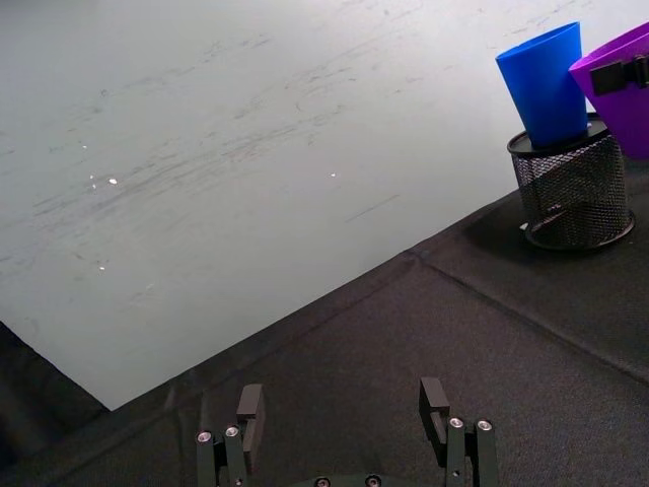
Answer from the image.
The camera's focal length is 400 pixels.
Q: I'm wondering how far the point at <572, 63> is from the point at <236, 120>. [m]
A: 0.457
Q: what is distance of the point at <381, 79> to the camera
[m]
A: 0.664
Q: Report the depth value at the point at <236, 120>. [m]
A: 0.617
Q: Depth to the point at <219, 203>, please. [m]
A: 0.648
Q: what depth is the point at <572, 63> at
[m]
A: 0.298
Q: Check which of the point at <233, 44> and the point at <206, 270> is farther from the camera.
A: point at <206, 270>
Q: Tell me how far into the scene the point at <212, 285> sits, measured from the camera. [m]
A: 0.685
